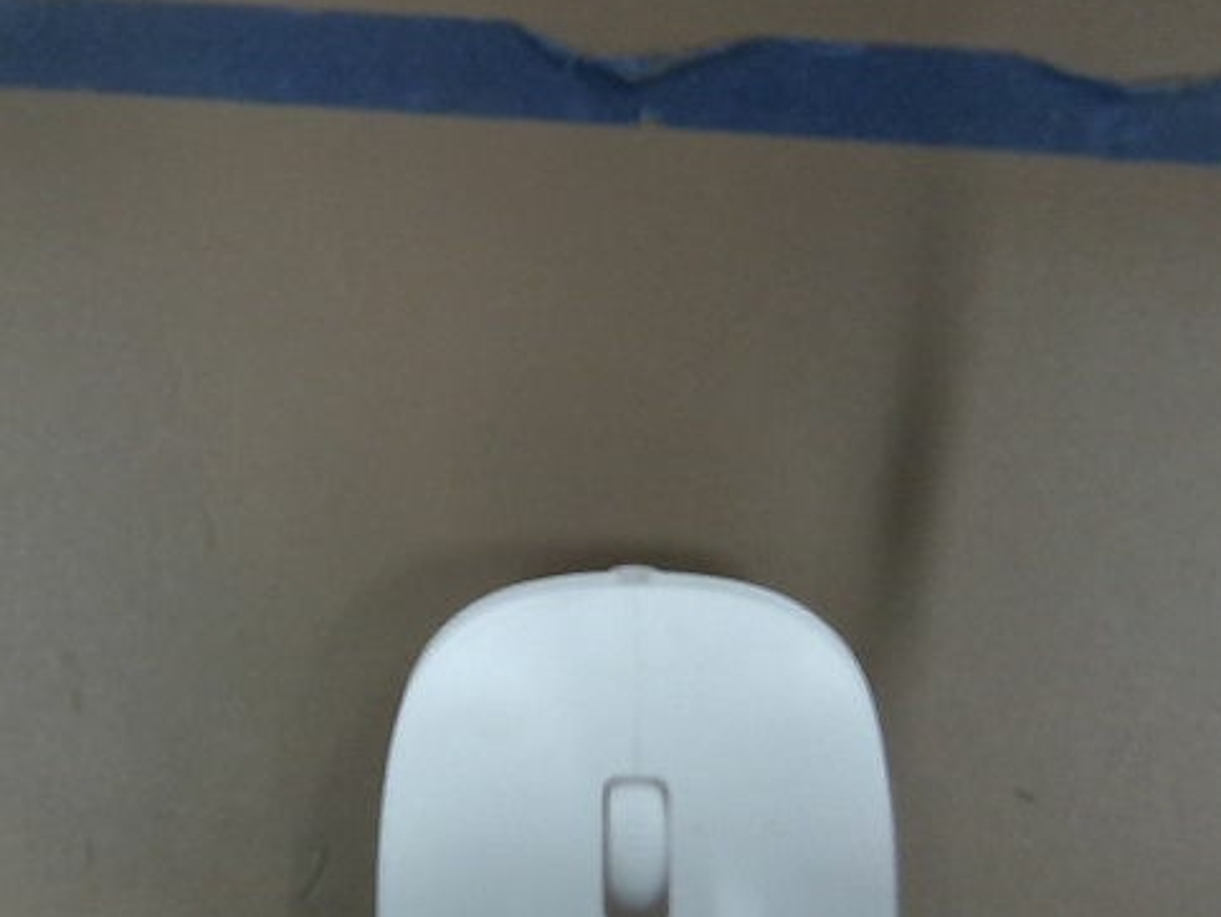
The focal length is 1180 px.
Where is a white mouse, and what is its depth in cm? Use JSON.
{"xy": [629, 854], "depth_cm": 12.8}
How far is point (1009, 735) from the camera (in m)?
0.145
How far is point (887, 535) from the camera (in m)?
0.139
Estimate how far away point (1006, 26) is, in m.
0.125
